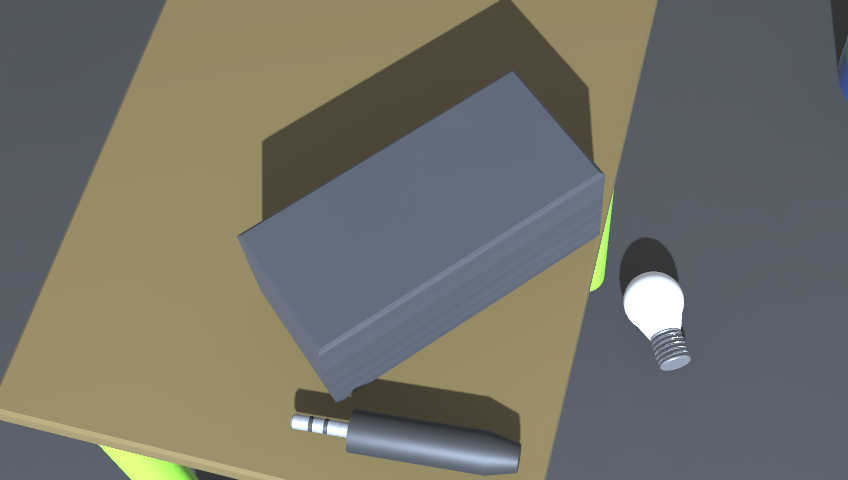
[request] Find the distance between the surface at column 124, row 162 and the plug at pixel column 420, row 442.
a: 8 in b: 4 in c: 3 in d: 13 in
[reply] b
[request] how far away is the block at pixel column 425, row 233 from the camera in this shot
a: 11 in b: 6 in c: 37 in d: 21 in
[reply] a
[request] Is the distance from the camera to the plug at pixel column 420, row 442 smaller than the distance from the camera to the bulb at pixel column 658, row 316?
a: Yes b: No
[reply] a
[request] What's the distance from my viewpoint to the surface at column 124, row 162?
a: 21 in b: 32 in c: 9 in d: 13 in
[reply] d
